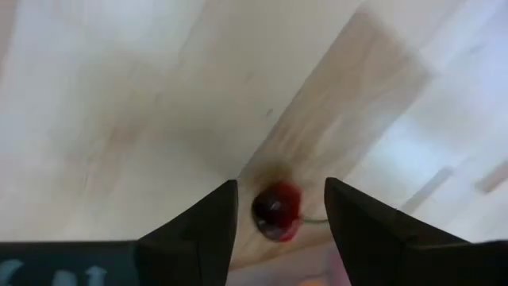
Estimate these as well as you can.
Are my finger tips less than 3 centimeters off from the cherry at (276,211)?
yep
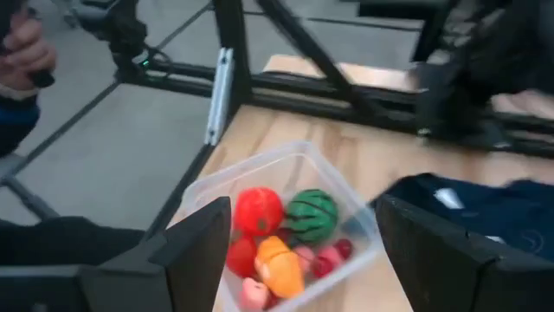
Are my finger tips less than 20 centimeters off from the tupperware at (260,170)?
nope
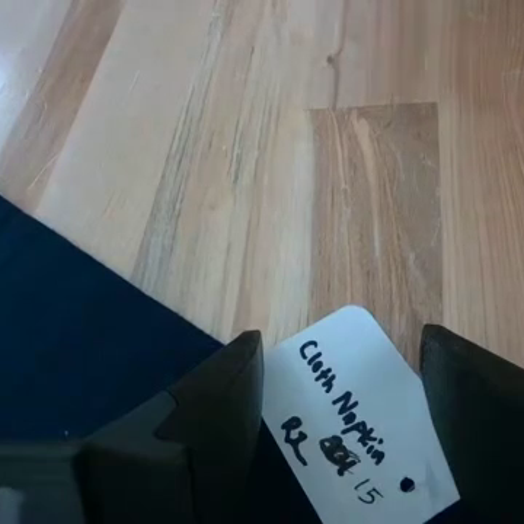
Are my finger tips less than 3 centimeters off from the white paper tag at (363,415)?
yep
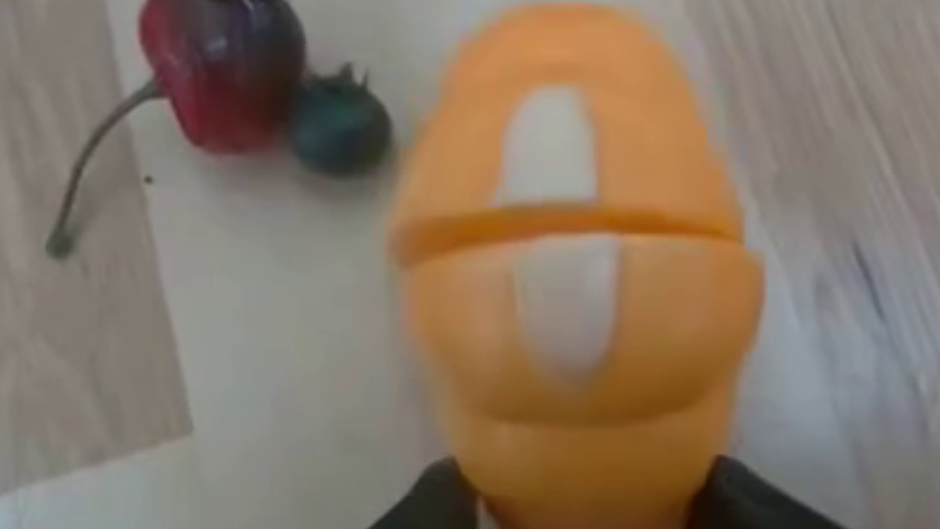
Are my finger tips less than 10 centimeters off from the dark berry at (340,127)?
yep
